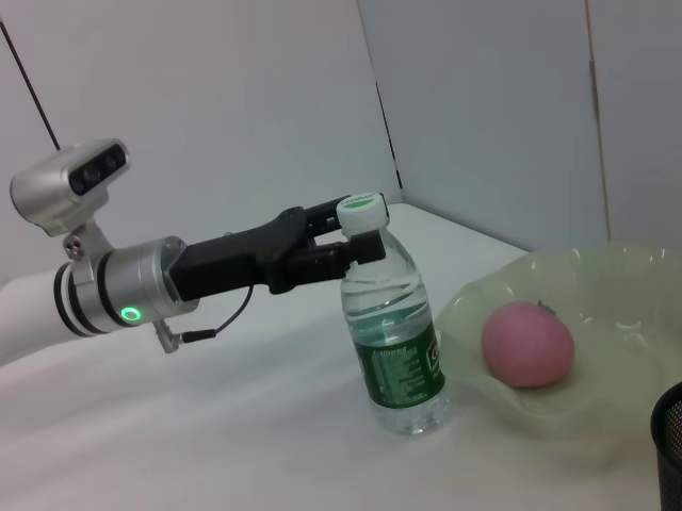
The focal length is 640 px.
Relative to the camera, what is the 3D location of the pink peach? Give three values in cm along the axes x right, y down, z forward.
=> (12.8, 6.2, 46.1)
